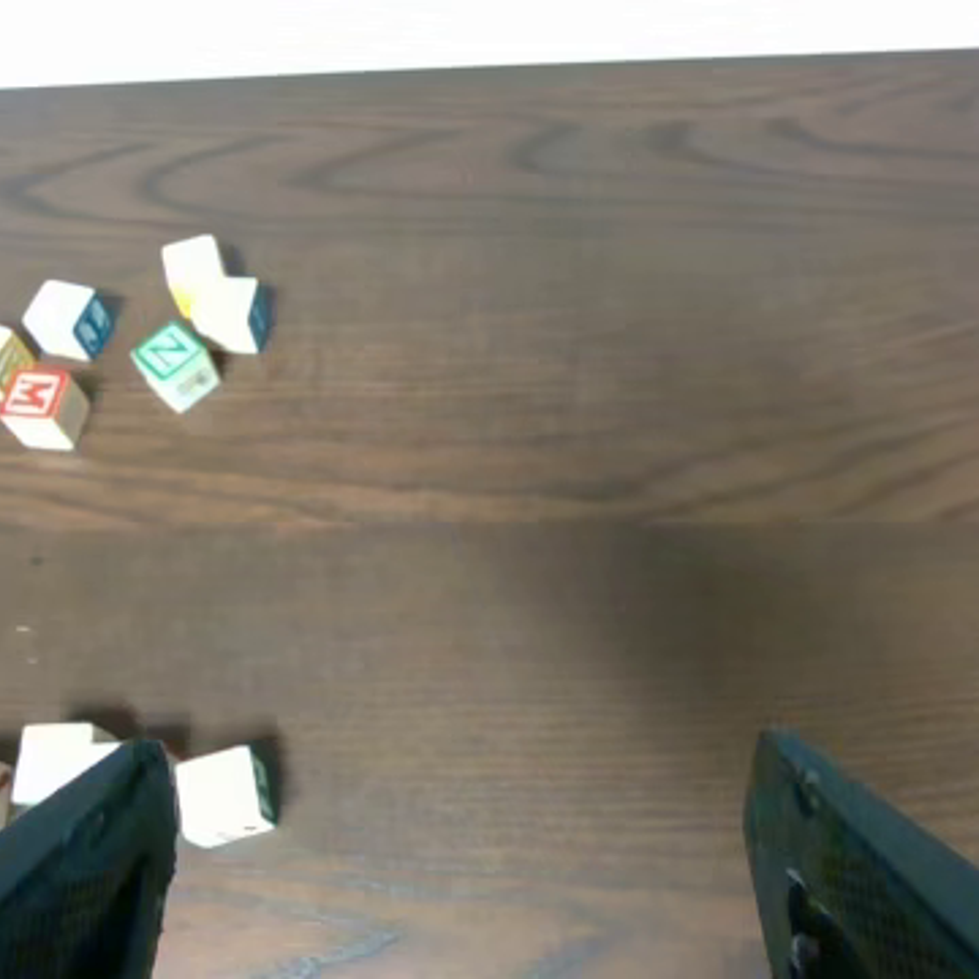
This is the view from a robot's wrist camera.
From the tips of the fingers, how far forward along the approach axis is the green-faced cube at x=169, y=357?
372 millimetres.

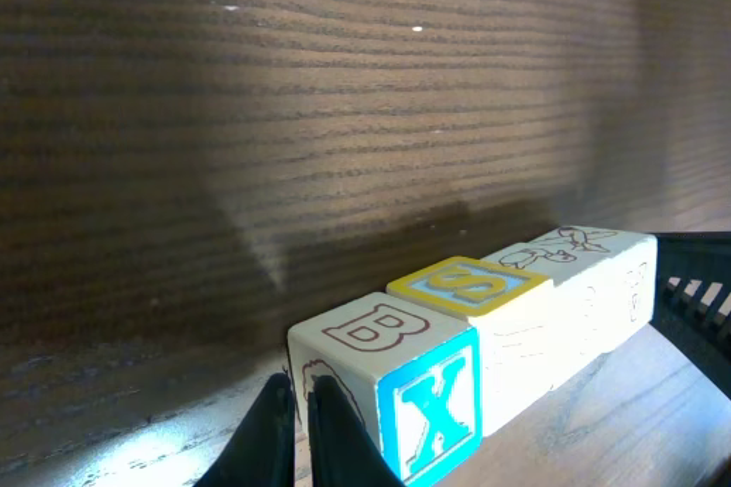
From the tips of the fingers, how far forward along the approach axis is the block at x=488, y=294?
19 millimetres.

